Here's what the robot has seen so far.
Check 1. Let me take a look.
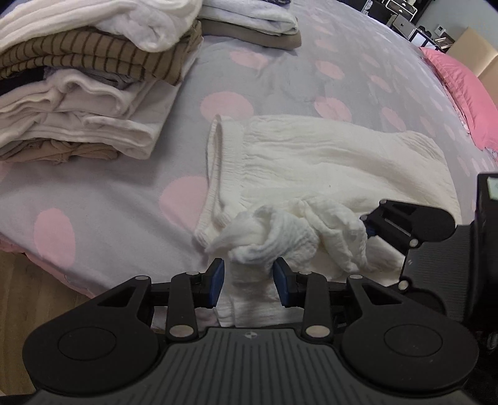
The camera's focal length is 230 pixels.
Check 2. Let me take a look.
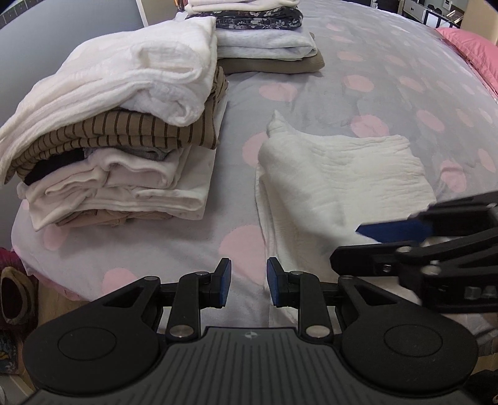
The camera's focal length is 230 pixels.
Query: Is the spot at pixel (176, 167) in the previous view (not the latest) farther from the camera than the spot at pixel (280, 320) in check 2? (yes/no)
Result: yes
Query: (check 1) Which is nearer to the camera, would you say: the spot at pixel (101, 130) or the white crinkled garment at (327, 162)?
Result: the spot at pixel (101, 130)
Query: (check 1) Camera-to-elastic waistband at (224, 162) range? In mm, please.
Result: 234 mm
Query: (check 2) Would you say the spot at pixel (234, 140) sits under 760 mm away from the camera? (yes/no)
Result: yes
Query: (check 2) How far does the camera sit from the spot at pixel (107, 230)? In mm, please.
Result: 284 mm
